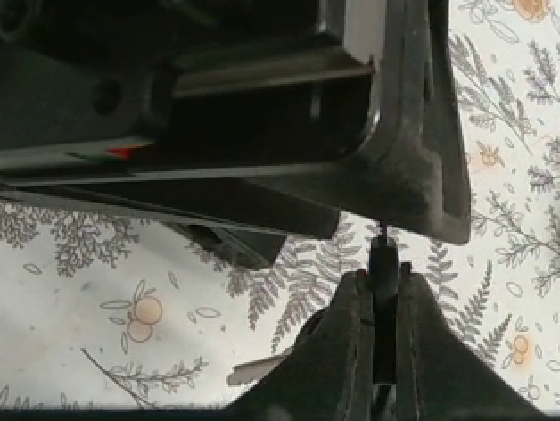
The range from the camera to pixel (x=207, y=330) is 0.271 meters.
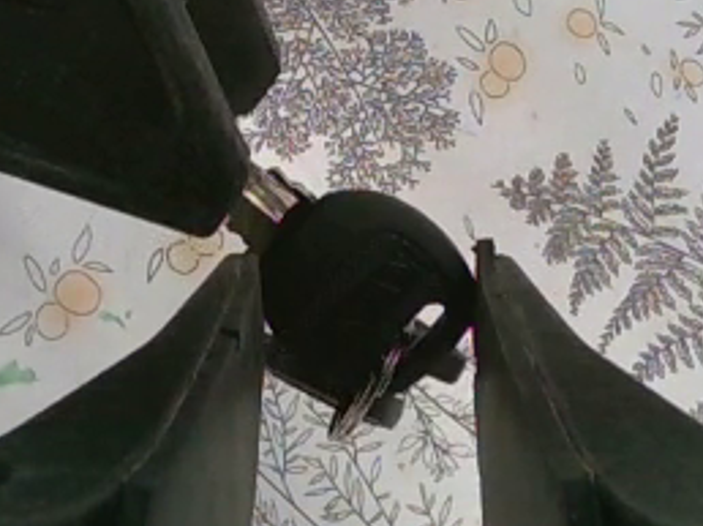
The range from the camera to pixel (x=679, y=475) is 0.077 meters.
